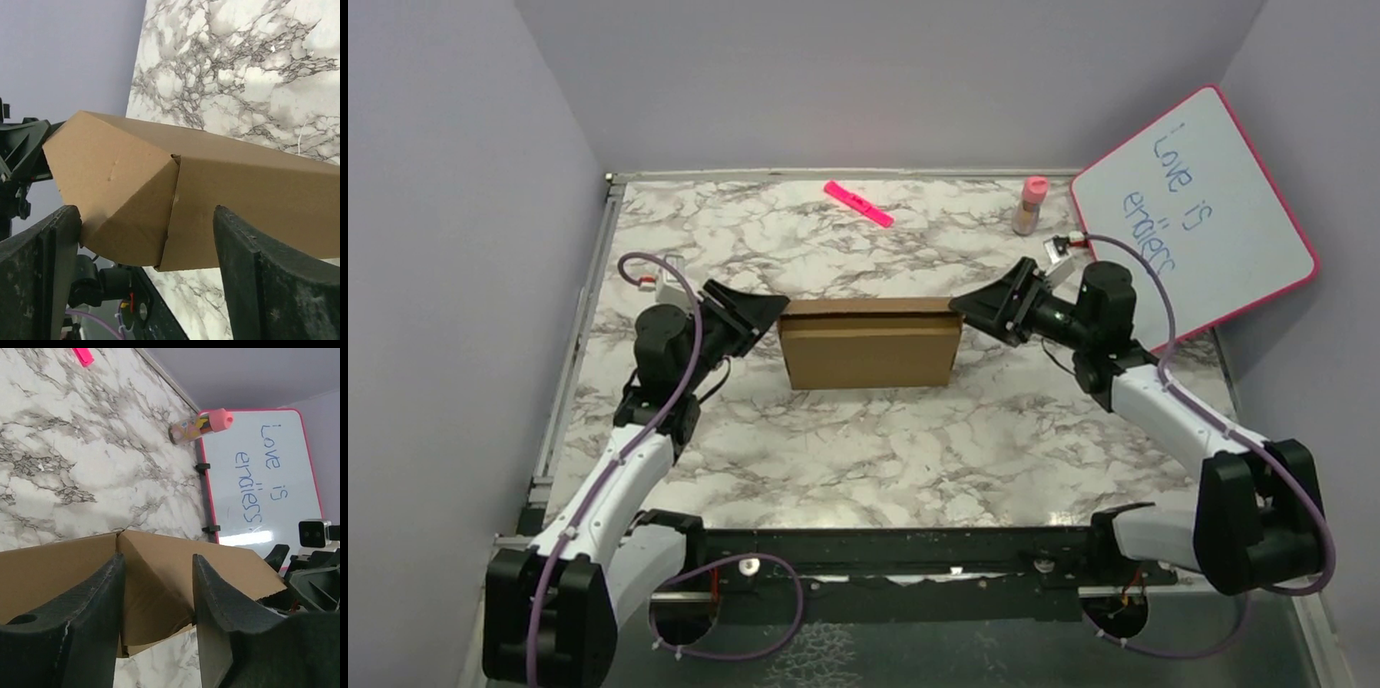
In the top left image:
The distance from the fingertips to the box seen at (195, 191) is 25 mm.
